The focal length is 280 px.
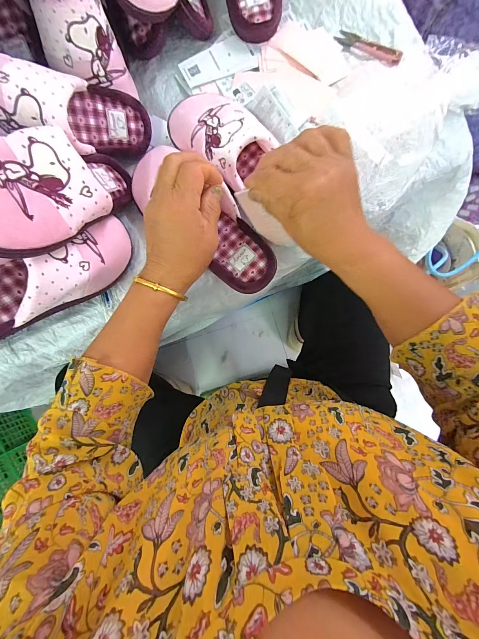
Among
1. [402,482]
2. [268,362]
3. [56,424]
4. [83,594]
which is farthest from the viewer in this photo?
[268,362]

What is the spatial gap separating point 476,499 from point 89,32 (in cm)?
57.7

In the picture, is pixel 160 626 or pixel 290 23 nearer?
pixel 160 626

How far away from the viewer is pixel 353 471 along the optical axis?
21.8 cm

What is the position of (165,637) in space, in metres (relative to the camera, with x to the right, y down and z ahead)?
(-0.038, 0.162, 0.143)

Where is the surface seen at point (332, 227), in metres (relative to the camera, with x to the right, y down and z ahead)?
(0.084, -0.084, 0.253)

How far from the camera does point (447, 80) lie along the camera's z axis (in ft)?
1.229

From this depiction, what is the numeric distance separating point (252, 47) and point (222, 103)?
0.149 meters

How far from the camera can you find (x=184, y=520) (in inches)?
8.04

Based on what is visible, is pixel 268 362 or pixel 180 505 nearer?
pixel 180 505

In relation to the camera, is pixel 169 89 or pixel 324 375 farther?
pixel 324 375

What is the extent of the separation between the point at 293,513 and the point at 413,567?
0.220 feet

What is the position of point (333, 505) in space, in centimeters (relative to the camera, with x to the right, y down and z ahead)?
(6.3, 12.6, 19.2)

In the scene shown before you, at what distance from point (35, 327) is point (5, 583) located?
0.303m

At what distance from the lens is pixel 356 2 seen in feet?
1.331

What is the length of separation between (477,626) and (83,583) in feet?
0.690

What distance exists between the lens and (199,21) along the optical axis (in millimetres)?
389

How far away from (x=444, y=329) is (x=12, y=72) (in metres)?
0.492

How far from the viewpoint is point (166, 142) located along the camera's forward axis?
1.368 ft

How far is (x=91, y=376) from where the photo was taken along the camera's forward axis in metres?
0.259

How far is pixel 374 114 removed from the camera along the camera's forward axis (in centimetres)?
36.1

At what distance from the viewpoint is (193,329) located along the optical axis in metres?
0.691

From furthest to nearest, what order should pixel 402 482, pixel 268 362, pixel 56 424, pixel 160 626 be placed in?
pixel 268 362, pixel 56 424, pixel 402 482, pixel 160 626
